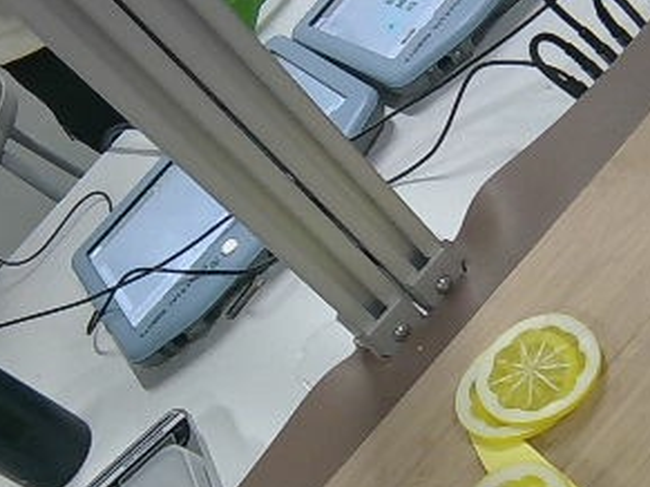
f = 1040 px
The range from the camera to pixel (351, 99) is 86.9 centimetres.
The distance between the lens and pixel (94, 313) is 96.8 centimetres.
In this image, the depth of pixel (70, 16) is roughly 41.1 centimetres.
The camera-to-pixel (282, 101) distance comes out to 46.1 centimetres.
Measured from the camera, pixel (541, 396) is 43.0 centimetres away.
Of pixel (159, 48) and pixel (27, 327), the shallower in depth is pixel (159, 48).
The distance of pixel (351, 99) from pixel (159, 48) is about 45.1 centimetres.
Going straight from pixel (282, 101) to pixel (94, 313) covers 55.6 centimetres.
